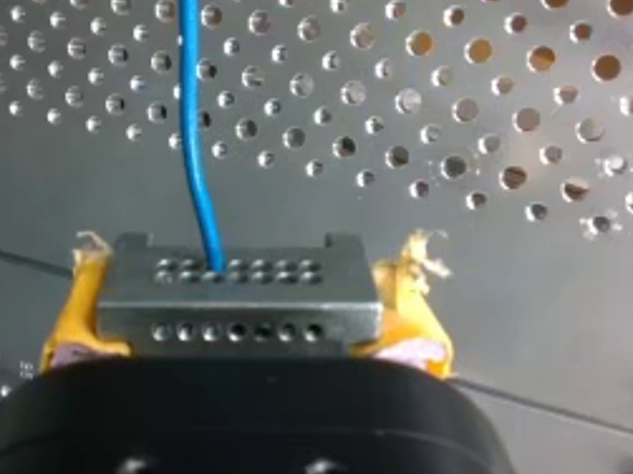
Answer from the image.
Estimate the true distance between the table at pixel (x=523, y=114) and the grey connector at pixel (x=238, y=286). Report lengths in mm.
176
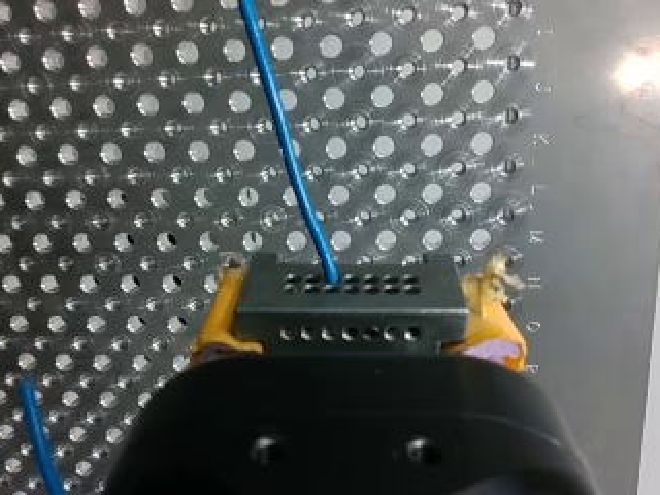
Estimate the true distance between the surface at (x=91, y=116) and the surface at (x=275, y=442). Report lengths in mm.
237
